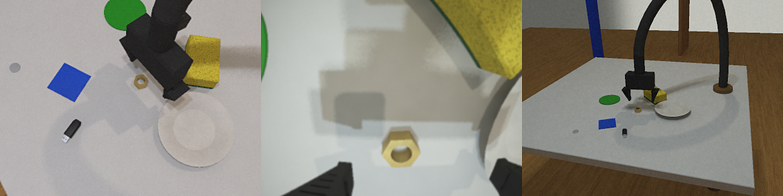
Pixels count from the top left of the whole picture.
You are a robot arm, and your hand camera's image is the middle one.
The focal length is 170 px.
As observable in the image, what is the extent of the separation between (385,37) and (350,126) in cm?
7.2

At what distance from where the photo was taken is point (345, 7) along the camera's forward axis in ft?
0.332

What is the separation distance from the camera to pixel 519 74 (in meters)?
0.118

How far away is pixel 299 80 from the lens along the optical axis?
115 millimetres

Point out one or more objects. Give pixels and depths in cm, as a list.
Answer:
- nut (401, 157): 13.1 cm
- sponge (484, 0): 6.6 cm

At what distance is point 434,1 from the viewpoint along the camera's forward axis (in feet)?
0.317

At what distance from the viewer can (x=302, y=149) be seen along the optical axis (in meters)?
0.134

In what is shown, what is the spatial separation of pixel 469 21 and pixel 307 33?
105mm

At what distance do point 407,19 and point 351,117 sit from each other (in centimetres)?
8.1

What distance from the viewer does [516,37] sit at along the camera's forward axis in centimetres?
7.1

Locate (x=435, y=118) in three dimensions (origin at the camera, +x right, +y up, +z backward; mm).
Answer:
(34, -15, -128)

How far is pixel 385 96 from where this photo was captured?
0.121 m

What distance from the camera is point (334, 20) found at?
104 mm

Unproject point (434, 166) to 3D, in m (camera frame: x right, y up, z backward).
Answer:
(0.040, -0.062, -0.143)
